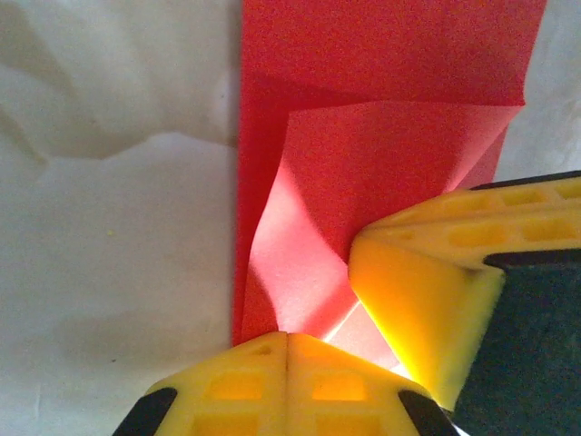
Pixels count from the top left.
Prompt: Is the target, the red paper at column 379, row 104, left or right of where the fingers are?
A: left
B: right
Response: B

Prompt: find the forward offset of the red paper at column 379, row 104 from the fingertips along the gripper's pointing direction
Response: 1.4 centimeters

Prompt: Up or down relative to the camera picture to get the arm pointing at the red paper at column 379, row 104?
A: up
B: down
Response: A

